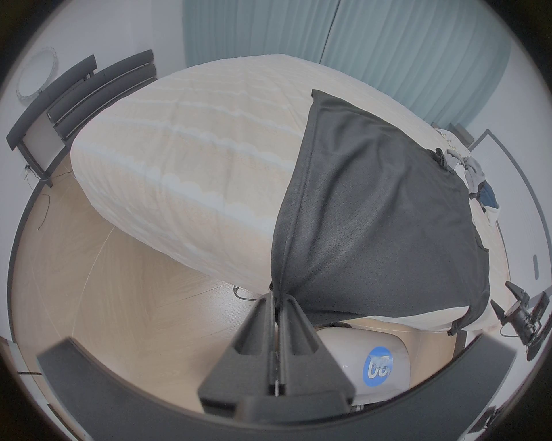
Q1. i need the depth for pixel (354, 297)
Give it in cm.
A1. 11.6

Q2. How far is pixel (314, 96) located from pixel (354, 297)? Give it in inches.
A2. 14.6

